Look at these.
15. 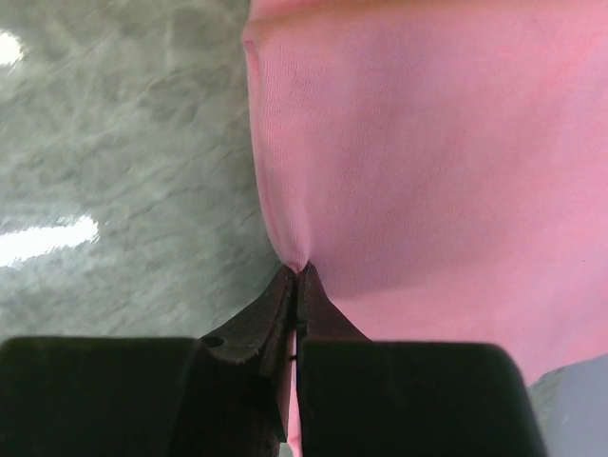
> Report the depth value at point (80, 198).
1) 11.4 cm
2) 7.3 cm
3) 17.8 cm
1
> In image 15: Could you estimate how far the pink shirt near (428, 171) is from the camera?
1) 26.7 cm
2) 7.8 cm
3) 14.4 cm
3
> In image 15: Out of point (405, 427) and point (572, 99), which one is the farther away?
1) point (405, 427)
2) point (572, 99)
2
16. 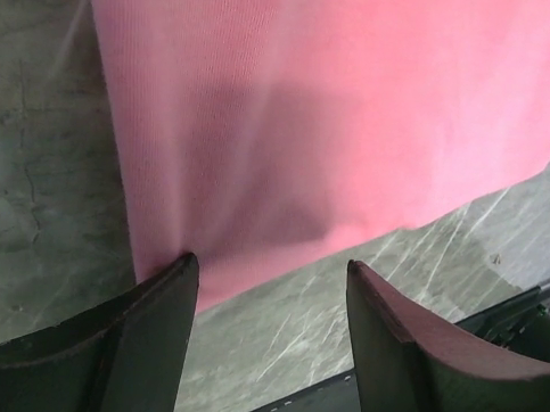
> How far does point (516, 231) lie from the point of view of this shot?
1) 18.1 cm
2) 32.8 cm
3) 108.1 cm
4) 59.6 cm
2
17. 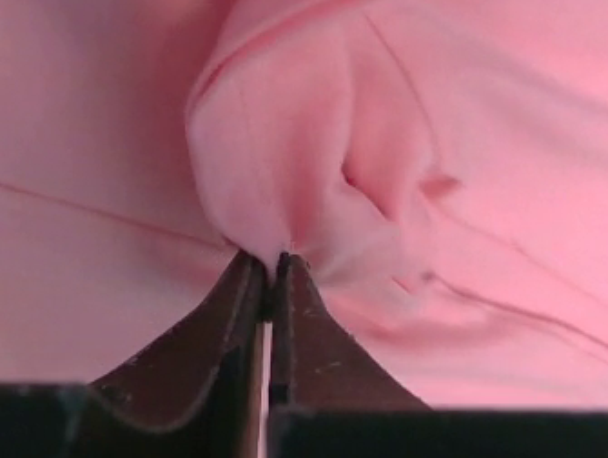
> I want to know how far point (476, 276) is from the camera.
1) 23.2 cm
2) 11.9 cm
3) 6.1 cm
1
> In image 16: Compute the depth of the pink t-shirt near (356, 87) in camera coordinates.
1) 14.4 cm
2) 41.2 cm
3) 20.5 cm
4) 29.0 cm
1
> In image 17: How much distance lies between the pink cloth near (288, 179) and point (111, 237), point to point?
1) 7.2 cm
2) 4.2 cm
2
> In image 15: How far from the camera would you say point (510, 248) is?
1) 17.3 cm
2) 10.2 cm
1
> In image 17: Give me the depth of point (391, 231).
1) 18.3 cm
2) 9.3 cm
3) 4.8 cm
1
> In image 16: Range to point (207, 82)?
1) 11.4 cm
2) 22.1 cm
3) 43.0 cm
1
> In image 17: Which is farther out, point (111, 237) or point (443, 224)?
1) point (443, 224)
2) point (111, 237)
1
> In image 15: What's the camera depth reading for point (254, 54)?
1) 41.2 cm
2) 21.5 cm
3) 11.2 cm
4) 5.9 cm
3
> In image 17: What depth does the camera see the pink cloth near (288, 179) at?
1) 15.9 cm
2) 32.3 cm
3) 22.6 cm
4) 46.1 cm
1
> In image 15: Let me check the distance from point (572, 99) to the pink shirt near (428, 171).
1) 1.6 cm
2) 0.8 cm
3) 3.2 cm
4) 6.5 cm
4
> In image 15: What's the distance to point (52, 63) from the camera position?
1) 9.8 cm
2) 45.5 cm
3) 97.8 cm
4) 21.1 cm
1
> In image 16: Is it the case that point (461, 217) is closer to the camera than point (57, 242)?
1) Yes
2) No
2
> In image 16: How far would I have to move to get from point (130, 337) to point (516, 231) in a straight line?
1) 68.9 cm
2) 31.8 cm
2
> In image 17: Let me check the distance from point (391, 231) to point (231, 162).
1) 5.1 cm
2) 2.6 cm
1
